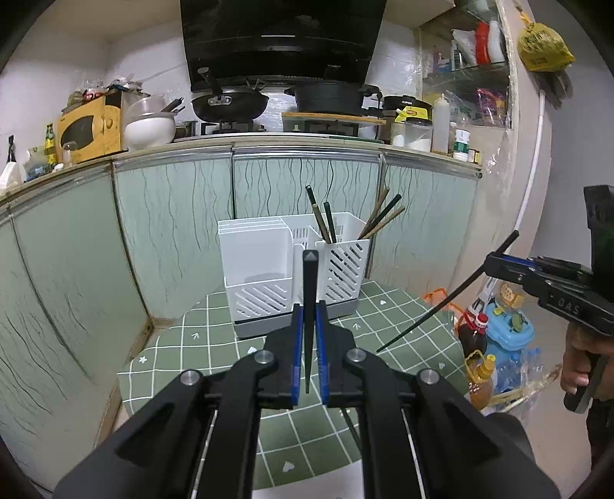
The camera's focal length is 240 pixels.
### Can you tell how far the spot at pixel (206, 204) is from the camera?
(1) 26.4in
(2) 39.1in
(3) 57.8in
(1) 26.4in

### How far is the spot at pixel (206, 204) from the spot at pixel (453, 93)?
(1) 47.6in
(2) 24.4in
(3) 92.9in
(1) 47.6in

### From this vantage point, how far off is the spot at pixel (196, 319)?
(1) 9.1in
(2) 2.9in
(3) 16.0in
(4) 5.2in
(3) 16.0in

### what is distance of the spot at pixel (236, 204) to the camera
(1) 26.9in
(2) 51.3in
(1) 26.9in

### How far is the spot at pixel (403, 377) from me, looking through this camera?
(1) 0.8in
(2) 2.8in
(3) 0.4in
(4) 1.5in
(2) 2.8in

